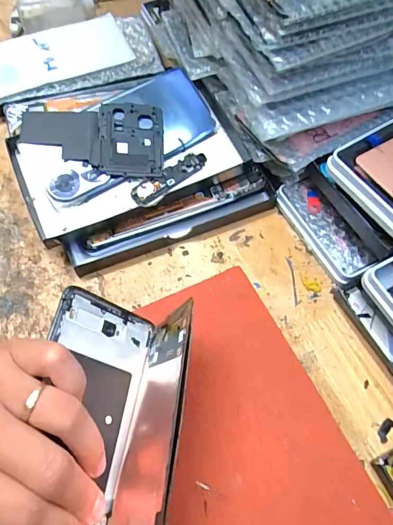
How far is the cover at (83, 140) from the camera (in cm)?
31.8
